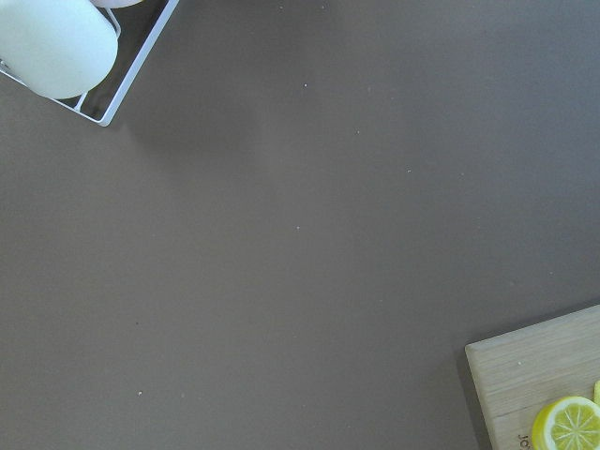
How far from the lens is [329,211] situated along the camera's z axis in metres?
0.406

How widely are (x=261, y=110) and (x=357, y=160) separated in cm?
10.2

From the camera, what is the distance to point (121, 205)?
1.302 feet

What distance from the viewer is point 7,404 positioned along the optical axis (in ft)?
1.262

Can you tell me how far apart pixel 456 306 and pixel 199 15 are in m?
0.363

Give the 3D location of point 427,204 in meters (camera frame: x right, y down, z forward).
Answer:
(0.120, -0.021, 0.410)

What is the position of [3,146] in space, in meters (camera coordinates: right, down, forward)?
(-0.270, -0.073, 0.394)

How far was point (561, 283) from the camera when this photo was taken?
1.354 ft

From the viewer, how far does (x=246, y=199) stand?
403 mm

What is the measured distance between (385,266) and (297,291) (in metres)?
0.085

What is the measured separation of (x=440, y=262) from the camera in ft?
1.340

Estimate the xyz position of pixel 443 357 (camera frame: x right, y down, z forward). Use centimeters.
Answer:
(13.3, 12.1, 40.5)

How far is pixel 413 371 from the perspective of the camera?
0.403 meters

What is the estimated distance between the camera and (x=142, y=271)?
395 millimetres

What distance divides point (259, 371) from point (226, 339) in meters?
0.042

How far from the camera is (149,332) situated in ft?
1.290

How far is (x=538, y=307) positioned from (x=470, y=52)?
0.251m

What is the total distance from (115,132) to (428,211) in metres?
0.299
